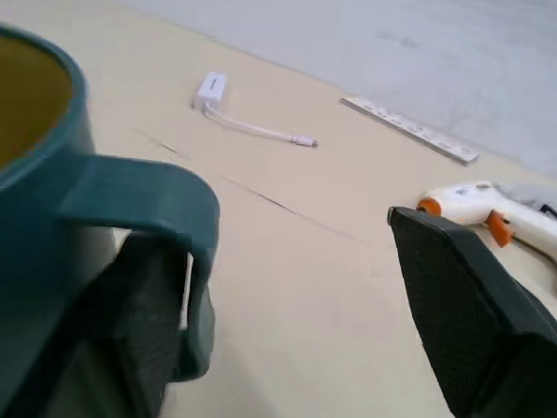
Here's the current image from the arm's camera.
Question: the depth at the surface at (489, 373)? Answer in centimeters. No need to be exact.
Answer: About 6cm from the camera.

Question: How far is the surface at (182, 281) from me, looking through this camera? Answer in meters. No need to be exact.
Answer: The depth is 0.08m.

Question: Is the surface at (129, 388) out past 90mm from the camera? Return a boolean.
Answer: false

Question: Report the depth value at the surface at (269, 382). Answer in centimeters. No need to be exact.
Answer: Maybe 15cm.

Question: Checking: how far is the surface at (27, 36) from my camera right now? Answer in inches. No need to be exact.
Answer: Around 3in.

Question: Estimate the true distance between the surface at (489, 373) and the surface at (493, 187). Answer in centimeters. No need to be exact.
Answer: Estimated: 27cm.

